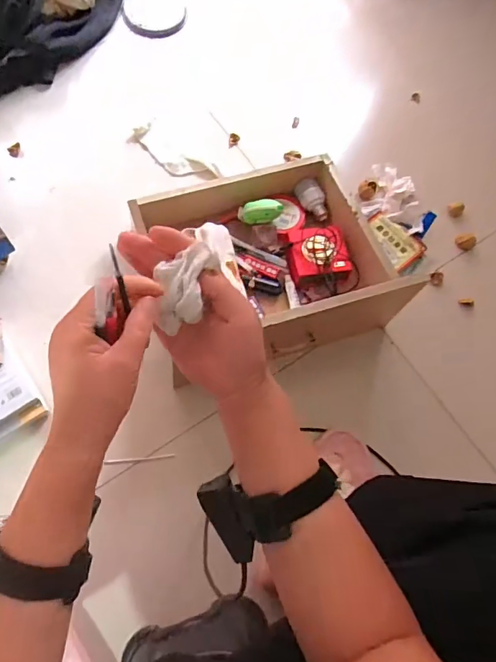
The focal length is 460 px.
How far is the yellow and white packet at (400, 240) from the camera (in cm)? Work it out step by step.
Endpoints: (379, 214), (413, 267)
True span ≈ 11.7 cm
Span in the image = √((413 - 379)² + (267 - 214)²) = 63 px
Depth = focal length × true span / span in the image = 460 × 11.7 / 63 = 85.4 cm
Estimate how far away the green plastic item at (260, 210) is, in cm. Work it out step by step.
Endpoints: (237, 215), (283, 209)
True span ≈ 8.2 cm
Span in the image = √((283 - 237)² + (215 - 209)²) = 46 px
Depth = focal length × true span / span in the image = 460 × 8.2 / 46 = 82.0 cm
